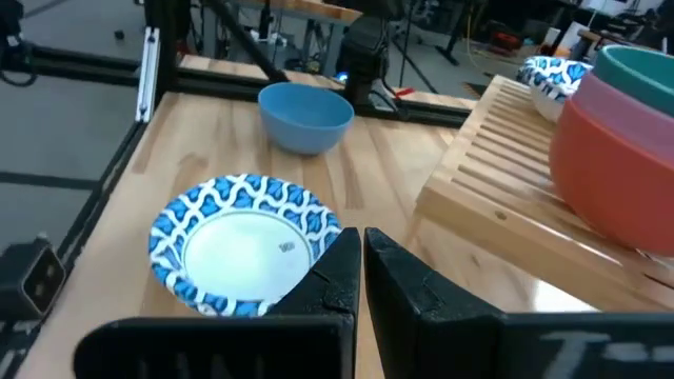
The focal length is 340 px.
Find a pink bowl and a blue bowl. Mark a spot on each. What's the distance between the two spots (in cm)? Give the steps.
Pink bowl: at (632, 111), depth ≈ 18.7 cm
Blue bowl: at (305, 114), depth ≈ 58.9 cm
Difference in the image plane ≈ 23.0 cm
Depth difference = 58.9 − 18.7 = 40.2 cm
Distance = √(difference in the image plane² + depth difference²) = √(23.0² + 40.2²) = 46.3 cm
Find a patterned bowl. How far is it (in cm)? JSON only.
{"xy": [244, 241], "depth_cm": 37.4}
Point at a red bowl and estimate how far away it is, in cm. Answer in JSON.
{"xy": [610, 180], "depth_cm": 20.0}
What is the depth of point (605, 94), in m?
0.201
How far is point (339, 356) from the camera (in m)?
0.035
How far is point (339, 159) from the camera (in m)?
0.562
